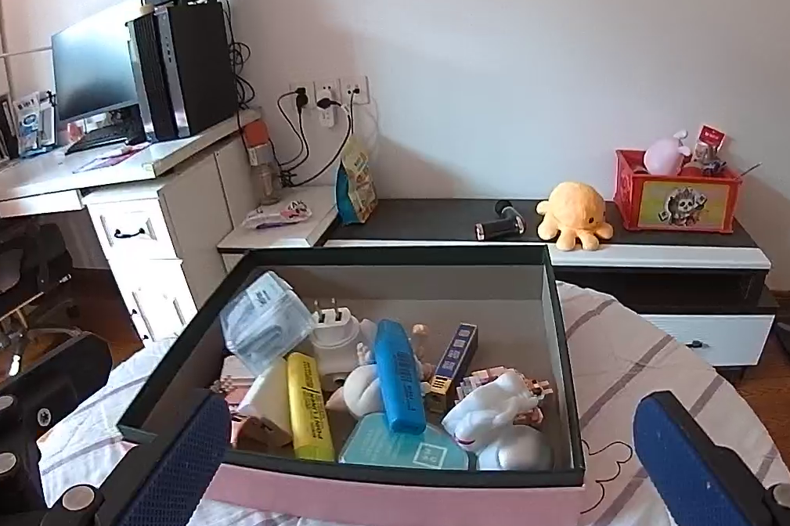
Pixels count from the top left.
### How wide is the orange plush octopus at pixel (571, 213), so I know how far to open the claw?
approx. 16.5 centimetres

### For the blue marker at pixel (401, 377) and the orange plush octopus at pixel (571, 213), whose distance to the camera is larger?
the orange plush octopus

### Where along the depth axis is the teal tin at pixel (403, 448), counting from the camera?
approx. 25.2 centimetres

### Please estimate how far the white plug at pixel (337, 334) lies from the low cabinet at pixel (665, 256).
approx. 99.0 centimetres

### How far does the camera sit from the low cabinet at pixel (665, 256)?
approx. 108.0 centimetres

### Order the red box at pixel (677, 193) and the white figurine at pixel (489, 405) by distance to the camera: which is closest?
the white figurine

